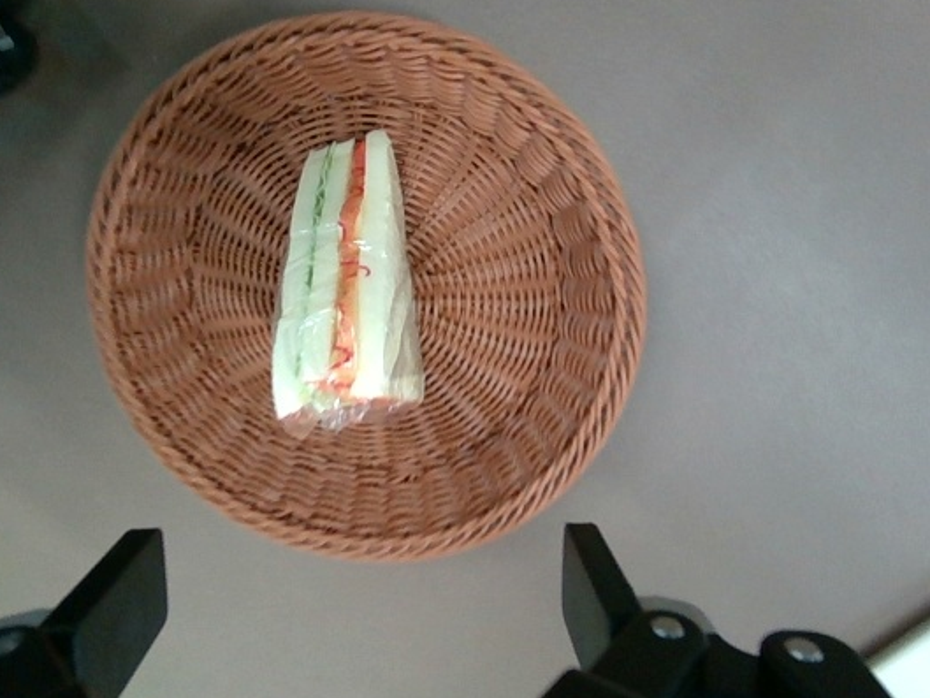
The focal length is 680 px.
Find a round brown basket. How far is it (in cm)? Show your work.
Position in the image: (545, 174)
Endpoints: (163, 84), (567, 488)
Apparent size = √((567 - 163)² + (488 - 84)²) = 571 px
True size ≈ 28.9 cm
Distance = focal length × true size / apparent size = 680 × 28.9 / 571 = 34.4 cm
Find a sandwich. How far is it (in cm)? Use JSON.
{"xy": [345, 285], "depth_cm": 31.1}
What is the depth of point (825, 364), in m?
0.39
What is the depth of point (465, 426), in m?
0.41
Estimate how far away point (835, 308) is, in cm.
38.6
